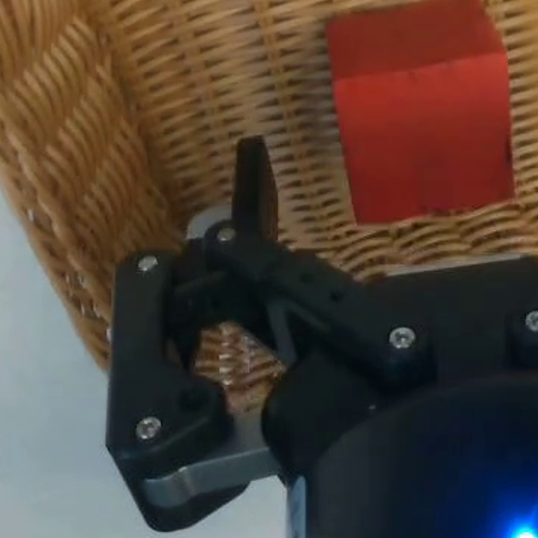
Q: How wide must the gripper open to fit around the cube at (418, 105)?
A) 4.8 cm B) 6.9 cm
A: A
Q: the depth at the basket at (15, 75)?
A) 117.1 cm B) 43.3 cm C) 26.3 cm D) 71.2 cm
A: C
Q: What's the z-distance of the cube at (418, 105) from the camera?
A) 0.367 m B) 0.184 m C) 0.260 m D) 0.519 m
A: C
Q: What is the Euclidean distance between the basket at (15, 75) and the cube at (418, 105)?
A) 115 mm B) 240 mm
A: A
